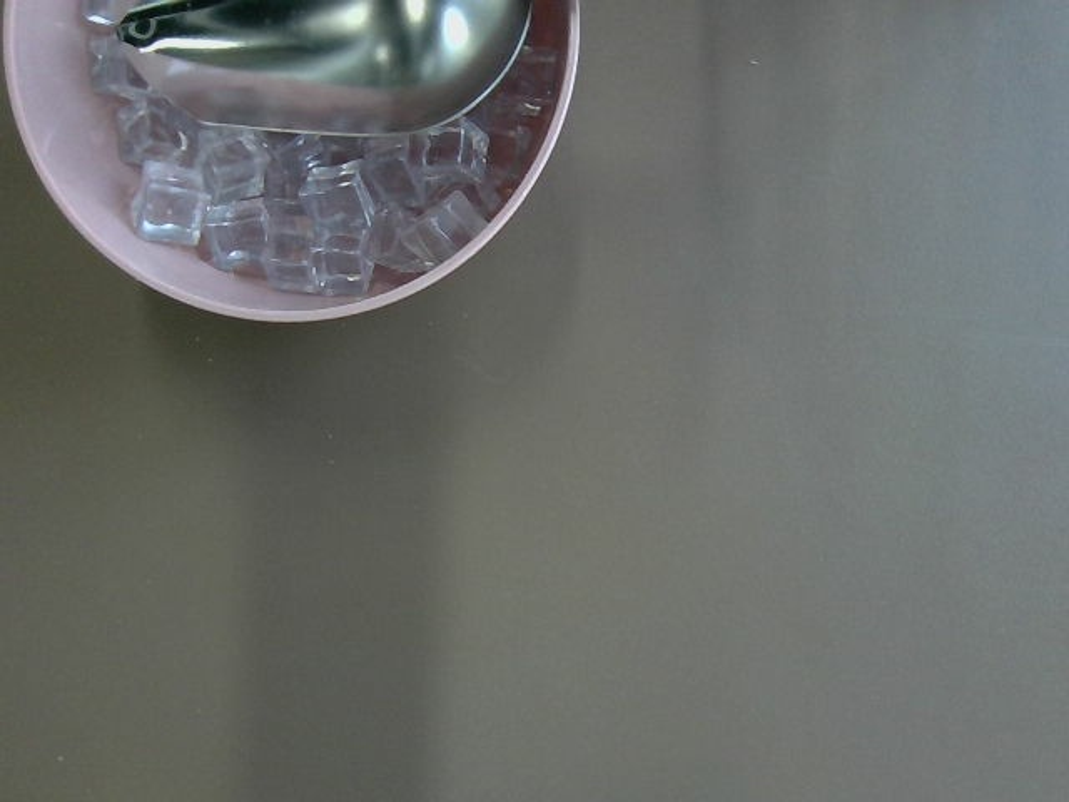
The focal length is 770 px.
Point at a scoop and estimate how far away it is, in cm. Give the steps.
Position in the image: (361, 67)
Opposite edges: (134, 67), (508, 67)
Apparent span = 508 - 134 = 374 px
True span ~ 13.9 cm
Distance = focal length * true span / apparent span = 770 * 13.9 / 374 = 28.6 cm
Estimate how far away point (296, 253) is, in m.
0.32
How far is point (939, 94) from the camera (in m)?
0.36
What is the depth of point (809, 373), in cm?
36.1
